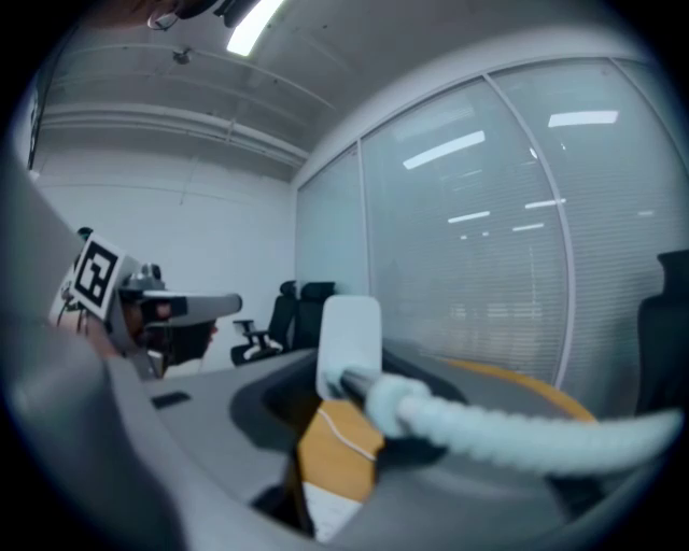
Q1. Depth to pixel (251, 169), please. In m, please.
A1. 1.741 m

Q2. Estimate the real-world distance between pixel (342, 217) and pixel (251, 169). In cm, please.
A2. 158.8 cm

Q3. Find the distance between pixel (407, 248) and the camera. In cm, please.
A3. 89.6 cm

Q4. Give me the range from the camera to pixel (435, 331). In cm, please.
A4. 75.8 cm

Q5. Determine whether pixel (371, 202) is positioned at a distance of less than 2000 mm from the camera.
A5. Yep

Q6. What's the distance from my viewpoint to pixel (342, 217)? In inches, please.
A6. 51.3 in

